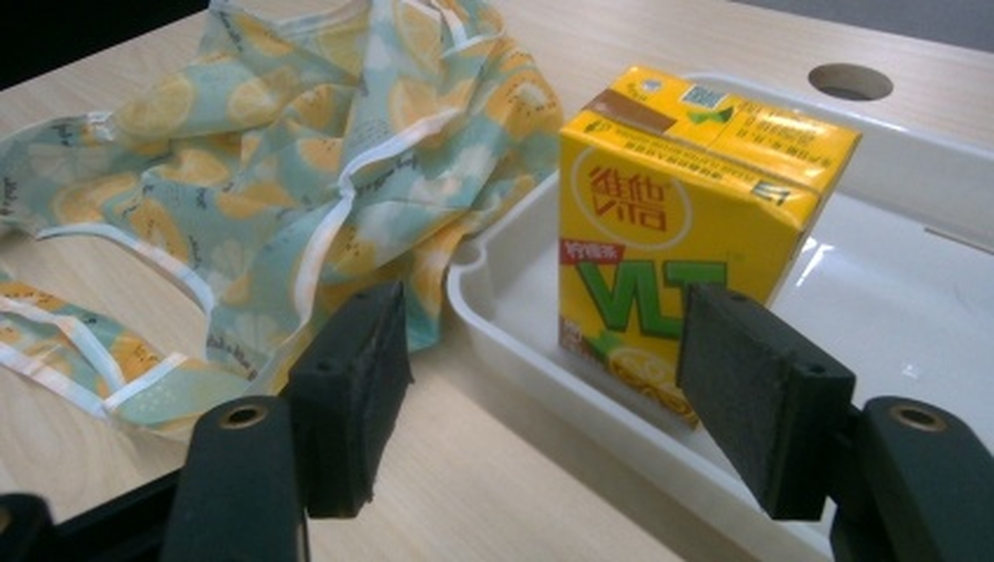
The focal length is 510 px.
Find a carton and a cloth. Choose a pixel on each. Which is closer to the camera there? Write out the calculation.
Carton: at (702, 169), depth: about 12.0 cm
Cloth: at (298, 172), depth: about 23.1 cm
Depths: 12.0 < 23.1
Closer to the camera: carton
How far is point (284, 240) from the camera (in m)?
0.182
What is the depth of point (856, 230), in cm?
24.6
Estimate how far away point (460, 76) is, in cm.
24.1
